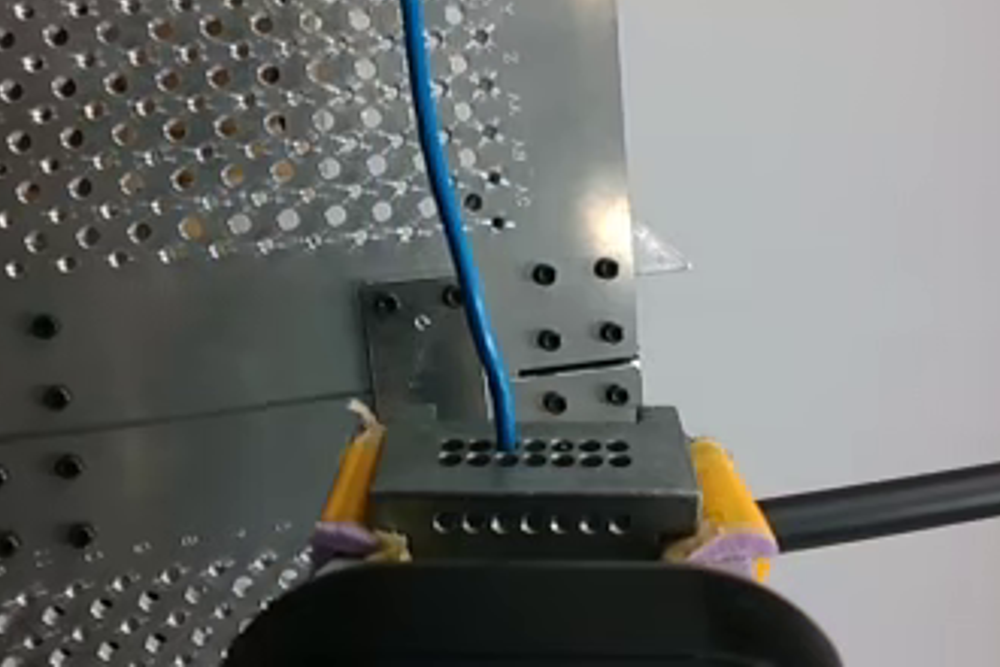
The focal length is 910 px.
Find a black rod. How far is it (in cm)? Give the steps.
Pixel: (974, 486)
Edge pixels: (961, 467), (969, 521)
Size in the image = sqrt((969 - 961)**2 + (521 - 467)**2) = 55 px
Actual size ~ 2.9 cm
Distance from the camera = focal length * actual size / size in the image = 910 * 2.9 / 55 = 48.0 cm
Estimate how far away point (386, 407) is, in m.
0.41
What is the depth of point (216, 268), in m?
0.39
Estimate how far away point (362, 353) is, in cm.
40.5
